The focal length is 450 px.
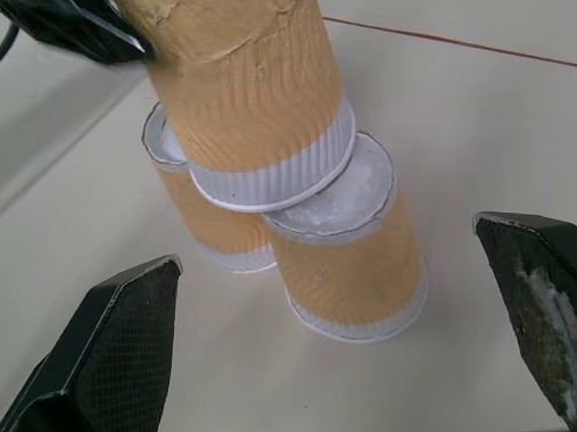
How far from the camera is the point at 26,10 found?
111 mm

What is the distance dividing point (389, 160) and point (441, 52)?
203 millimetres

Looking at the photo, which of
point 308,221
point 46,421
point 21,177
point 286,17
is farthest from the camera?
point 21,177

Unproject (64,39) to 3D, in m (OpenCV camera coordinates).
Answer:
(-0.058, -0.046, 0.115)

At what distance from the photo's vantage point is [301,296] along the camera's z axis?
0.662ft

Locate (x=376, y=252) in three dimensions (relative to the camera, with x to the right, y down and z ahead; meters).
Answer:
(0.033, 0.014, 0.170)

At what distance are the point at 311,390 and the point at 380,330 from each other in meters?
0.042

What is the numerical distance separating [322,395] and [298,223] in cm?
8.8

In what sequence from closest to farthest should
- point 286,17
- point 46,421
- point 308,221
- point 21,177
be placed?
point 46,421
point 286,17
point 308,221
point 21,177

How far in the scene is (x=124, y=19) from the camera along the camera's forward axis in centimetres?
11.1

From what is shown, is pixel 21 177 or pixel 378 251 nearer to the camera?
pixel 378 251

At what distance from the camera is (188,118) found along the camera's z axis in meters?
0.138

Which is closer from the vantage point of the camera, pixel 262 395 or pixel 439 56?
pixel 262 395

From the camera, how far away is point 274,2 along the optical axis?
0.384ft

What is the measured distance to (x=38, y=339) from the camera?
244mm

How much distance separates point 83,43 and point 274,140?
0.059 metres

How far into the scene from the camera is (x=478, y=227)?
10.3 centimetres

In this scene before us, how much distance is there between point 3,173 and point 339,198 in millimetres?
286

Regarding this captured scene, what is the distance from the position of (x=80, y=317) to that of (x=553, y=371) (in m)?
0.077

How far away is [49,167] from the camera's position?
1.072ft

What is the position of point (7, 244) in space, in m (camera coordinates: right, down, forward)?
(-0.183, 0.019, 0.289)

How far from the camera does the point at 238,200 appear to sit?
0.512 feet

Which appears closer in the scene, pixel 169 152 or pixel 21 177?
pixel 169 152
